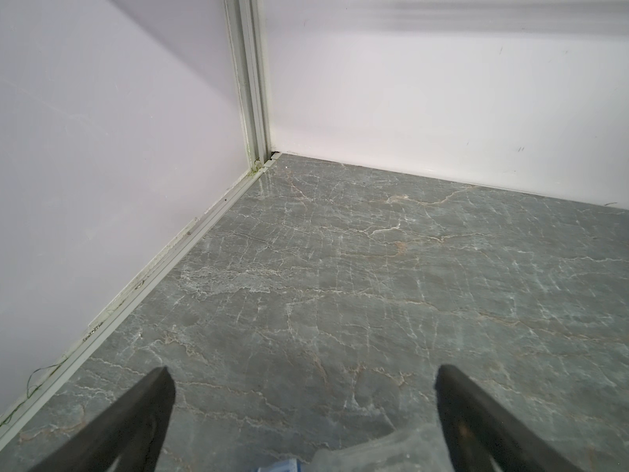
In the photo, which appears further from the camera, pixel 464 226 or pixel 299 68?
pixel 299 68

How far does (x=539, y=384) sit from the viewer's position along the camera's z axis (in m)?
0.201

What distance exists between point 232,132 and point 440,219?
0.324 meters

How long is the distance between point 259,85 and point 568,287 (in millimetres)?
455

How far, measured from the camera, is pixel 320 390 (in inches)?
7.65

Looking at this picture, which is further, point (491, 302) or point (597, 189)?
point (597, 189)

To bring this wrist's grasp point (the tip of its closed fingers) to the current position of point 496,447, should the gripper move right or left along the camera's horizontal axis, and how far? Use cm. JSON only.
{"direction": "right", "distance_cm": 4.9}

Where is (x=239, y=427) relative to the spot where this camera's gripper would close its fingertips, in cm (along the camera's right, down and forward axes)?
(-4.4, 7.0, 8.2)

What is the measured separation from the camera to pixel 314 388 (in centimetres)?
19.5

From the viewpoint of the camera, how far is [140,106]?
264mm

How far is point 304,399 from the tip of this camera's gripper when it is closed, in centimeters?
11.2

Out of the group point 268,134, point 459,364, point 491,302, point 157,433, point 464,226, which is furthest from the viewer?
point 268,134

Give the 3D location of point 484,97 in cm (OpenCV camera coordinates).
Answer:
(22.0, -16.8, 35.8)

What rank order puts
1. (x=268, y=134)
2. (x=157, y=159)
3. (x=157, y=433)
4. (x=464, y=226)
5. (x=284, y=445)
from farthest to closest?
(x=268, y=134), (x=464, y=226), (x=157, y=159), (x=284, y=445), (x=157, y=433)

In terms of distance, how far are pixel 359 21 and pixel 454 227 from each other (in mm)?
276

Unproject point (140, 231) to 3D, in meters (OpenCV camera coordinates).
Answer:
(-0.202, -0.006, 0.295)

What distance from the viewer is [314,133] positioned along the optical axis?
457mm

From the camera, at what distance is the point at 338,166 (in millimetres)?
431

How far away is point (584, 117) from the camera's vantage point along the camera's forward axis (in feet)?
1.112

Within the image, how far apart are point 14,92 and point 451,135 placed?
467 mm

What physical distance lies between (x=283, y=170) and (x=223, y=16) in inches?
8.30

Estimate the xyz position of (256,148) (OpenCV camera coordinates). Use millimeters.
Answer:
(-106, -147, 469)

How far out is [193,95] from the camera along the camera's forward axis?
32.6 cm

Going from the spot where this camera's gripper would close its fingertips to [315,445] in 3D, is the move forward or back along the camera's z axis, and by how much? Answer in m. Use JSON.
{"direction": "forward", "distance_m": 0.077}

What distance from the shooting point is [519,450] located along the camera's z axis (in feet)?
0.204

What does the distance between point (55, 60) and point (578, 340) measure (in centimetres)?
46.0

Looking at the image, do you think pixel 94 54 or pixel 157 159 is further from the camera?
pixel 157 159
